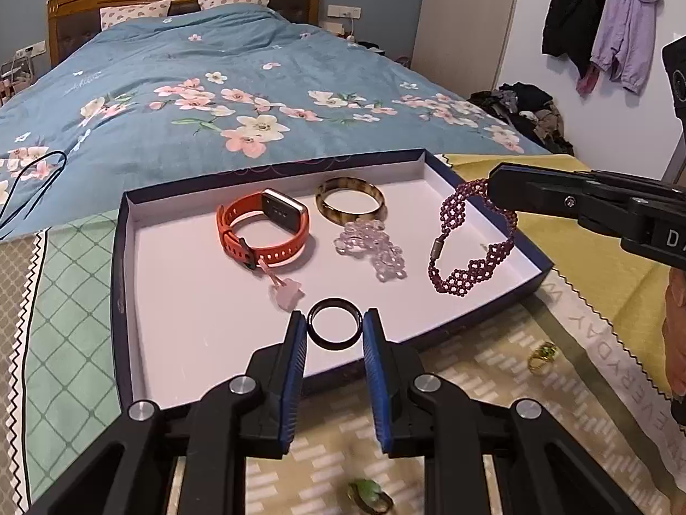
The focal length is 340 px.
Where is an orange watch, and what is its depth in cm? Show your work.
Position in the image: (285, 211)
Edges: (221, 242), (308, 214)
Size in pixels = sqrt((308 - 221)**2 + (242 - 214)**2) = 91 px
Physical size ~ 6.6 cm
Depth = focal length * physical size / size in pixels = 340 * 6.6 / 91 = 24.7 cm
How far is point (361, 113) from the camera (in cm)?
74.4
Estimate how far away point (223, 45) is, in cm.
126.8
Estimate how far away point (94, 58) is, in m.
1.06
